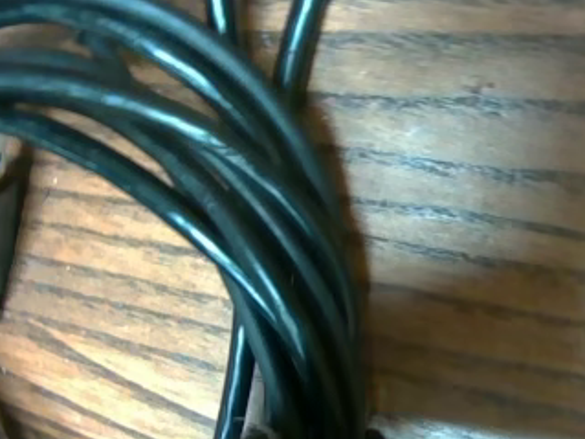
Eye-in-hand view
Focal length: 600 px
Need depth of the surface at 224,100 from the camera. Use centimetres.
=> About 9.2 centimetres from the camera.
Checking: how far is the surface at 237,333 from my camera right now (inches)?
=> It's 4.1 inches away.
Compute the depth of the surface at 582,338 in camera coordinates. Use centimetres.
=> Roughly 8.9 centimetres from the viewpoint.
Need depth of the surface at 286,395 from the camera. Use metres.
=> Roughly 0.090 metres.
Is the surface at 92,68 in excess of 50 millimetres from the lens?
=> yep
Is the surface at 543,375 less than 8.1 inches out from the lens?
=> yep
